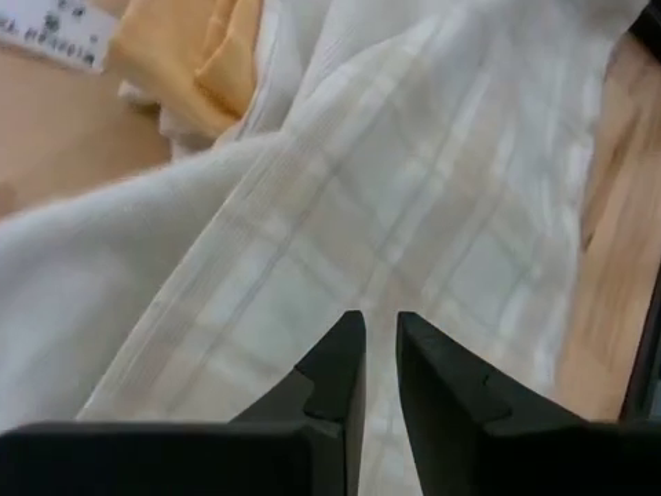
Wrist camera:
Camera-to-pixel (x=384, y=462) range?
Answer:
Around 0.165m.
So which is further, pixel (x=7, y=134) or pixel (x=646, y=42)?
Answer:
pixel (x=646, y=42)
Which of these two is further from the camera: pixel (x=36, y=123), pixel (x=486, y=244)?
Answer:
Pixel (x=486, y=244) is the farther one.
Measure pixel (x=142, y=201) to pixel (x=7, y=134), straight line.
Answer:
About 0.063m, straight-line.
Has pixel (x=142, y=201) got more than 0.08m of space between it and the camera? Return a boolean.
Answer:
true
Determine whether pixel (x=28, y=477) is located at a distance greater than 0.081m from the camera. Return a boolean.
Answer:
false
Based on this photo, what's the distance between pixel (x=384, y=462) and pixel (x=646, y=42)?
Answer:
Looks like 0.518m.
